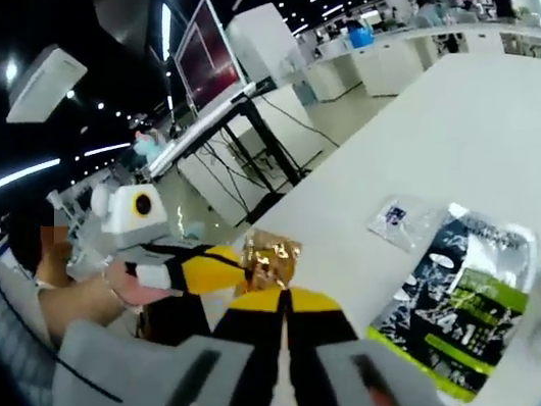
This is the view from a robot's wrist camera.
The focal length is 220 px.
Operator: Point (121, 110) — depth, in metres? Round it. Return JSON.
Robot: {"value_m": 3.98}
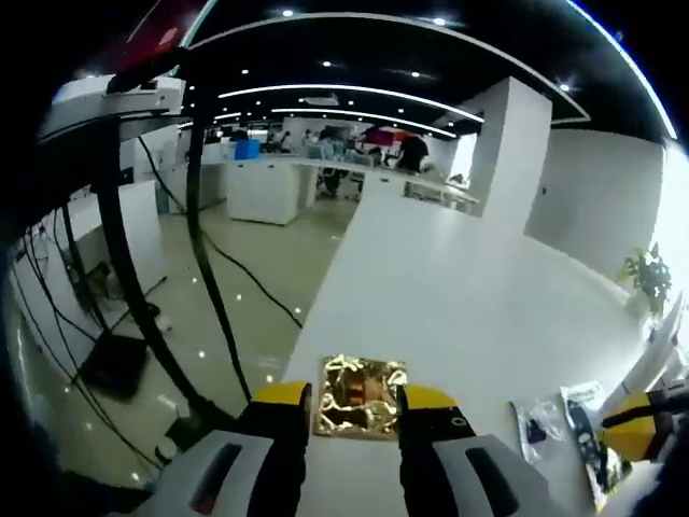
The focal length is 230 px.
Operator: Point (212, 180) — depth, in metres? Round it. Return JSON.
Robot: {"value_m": 2.66}
